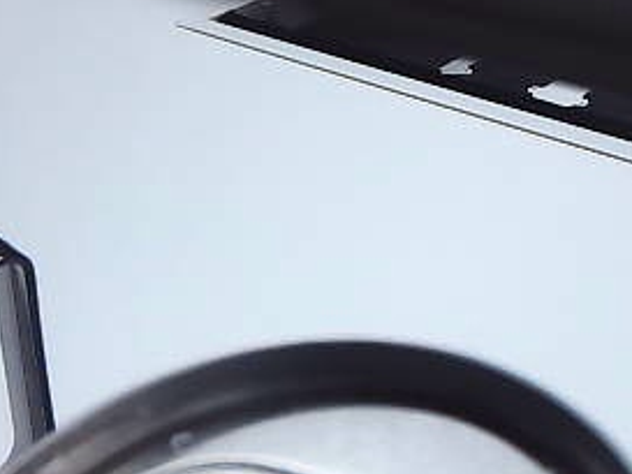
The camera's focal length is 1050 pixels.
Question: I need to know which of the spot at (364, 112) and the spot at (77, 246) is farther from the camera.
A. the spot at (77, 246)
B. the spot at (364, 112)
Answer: B

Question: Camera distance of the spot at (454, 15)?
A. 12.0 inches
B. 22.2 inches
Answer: B

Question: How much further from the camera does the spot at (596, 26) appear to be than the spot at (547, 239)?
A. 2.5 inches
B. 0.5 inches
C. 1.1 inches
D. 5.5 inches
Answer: D

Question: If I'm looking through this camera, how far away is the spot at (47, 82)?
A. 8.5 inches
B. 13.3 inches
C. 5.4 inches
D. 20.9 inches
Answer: D

